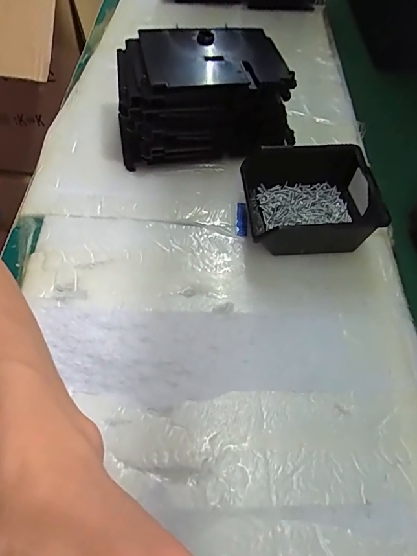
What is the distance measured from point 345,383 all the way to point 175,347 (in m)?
0.159

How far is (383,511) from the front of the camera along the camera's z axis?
12.10 inches

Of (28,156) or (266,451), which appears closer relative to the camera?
(266,451)

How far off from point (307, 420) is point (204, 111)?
1.129ft

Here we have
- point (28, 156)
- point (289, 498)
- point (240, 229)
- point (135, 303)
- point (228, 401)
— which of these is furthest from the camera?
point (28, 156)

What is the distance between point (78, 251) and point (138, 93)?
0.189 m

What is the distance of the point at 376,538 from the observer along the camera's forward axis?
297 mm

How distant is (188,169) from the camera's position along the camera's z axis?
20.23 inches

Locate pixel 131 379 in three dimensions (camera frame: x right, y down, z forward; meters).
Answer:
(-0.070, 0.091, 0.360)

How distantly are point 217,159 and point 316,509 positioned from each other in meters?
0.391

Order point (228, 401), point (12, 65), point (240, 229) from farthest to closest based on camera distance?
point (12, 65), point (240, 229), point (228, 401)

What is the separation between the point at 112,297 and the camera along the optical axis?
0.405 meters

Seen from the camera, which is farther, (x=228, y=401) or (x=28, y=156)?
(x=28, y=156)

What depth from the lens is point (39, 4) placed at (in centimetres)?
59.7

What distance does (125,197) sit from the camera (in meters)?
0.482

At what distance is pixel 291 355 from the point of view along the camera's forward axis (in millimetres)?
375

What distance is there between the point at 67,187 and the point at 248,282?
256 mm

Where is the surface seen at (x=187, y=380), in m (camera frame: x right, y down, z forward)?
(-0.019, 0.092, 0.362)

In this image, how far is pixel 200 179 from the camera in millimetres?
516

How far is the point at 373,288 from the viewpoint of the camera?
413mm

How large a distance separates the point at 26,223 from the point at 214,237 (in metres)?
0.216

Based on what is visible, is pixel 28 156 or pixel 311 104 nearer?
pixel 311 104

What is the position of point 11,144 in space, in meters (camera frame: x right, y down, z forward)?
(-0.416, -0.282, 0.841)
